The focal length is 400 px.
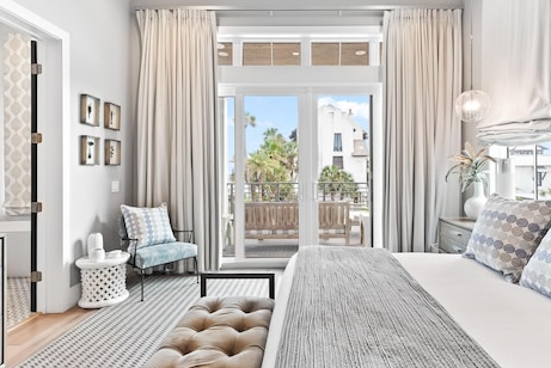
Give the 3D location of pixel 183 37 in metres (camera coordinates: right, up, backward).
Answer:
(-0.96, 1.54, -4.20)

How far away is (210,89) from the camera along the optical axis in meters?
4.21

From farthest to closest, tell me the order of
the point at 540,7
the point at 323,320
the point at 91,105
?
the point at 91,105, the point at 540,7, the point at 323,320

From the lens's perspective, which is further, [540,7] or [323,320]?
[540,7]

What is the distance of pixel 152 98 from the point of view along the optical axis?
13.9ft

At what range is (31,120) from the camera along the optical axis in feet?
10.4

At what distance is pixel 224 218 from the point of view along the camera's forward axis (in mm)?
4522

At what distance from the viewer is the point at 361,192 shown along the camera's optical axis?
4.43 m

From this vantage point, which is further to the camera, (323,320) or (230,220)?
(230,220)

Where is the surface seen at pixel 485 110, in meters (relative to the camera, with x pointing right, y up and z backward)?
(1.82, 0.64, -3.30)

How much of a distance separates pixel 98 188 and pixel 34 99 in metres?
0.91

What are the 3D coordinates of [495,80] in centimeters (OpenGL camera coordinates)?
(192, 90, -331)

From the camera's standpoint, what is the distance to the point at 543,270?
1622 millimetres

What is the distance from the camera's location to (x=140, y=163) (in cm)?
425

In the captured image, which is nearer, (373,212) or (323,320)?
(323,320)

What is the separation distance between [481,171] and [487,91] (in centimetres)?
74

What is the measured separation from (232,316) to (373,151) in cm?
301

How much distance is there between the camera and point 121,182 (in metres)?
4.16

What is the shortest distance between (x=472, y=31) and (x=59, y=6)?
12.1 feet

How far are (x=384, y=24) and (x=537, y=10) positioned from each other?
1.66 m

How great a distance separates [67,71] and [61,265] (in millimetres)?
1523

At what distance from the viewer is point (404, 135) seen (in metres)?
4.02

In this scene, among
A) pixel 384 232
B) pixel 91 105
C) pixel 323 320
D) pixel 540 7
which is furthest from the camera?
pixel 384 232
